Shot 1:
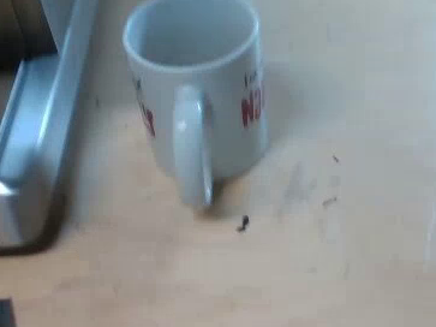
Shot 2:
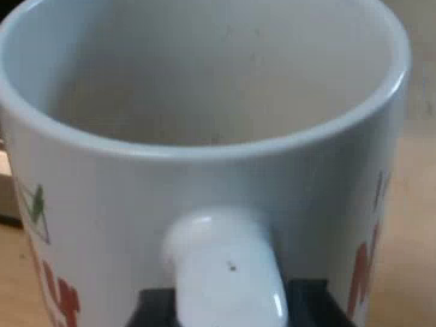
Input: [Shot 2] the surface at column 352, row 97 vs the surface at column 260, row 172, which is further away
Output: the surface at column 352, row 97
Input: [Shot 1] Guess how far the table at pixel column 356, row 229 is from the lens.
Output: 44.2 centimeters
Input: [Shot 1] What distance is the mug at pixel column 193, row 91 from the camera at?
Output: 41.5 centimeters
